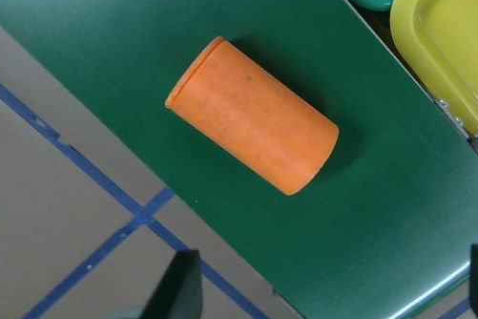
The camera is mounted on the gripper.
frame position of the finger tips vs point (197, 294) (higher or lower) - higher
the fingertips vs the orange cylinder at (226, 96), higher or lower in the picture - lower
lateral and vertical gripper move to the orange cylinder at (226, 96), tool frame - left 4.8 centimeters; up 5.1 centimeters
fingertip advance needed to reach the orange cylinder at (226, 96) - 6.3 centimeters
